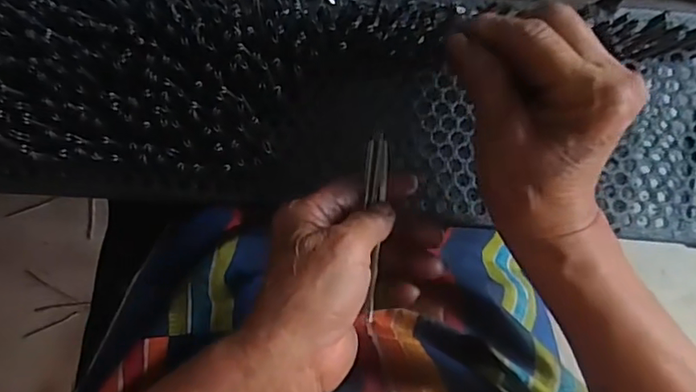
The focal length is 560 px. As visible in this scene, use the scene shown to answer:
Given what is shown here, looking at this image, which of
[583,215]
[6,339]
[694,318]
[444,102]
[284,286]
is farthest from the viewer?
[694,318]

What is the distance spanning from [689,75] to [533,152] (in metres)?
0.188

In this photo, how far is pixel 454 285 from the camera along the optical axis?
1.492ft

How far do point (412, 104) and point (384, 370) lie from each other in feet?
0.558

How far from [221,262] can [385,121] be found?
178mm

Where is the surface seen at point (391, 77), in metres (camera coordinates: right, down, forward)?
(0.025, -0.077, 0.375)

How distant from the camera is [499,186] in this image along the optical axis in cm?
29.9

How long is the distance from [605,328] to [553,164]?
89mm

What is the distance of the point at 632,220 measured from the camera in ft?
1.319

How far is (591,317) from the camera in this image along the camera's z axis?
0.305m

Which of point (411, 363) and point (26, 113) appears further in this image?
point (411, 363)

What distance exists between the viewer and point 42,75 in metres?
0.287

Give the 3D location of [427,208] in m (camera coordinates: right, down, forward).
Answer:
(0.047, 0.008, 0.372)

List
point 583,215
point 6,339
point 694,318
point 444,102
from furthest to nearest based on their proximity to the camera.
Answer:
point 694,318, point 6,339, point 444,102, point 583,215

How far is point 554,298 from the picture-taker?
31.3 cm

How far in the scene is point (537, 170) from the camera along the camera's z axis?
11.18 inches

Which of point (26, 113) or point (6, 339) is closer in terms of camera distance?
point (26, 113)

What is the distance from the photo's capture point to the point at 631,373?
305 mm

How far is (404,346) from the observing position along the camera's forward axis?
1.330 feet

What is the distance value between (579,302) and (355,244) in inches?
4.54

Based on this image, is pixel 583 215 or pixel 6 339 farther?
pixel 6 339

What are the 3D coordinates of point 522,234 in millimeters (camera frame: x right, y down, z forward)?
(84, 19, 304)

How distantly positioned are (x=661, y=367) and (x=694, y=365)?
0.020 metres
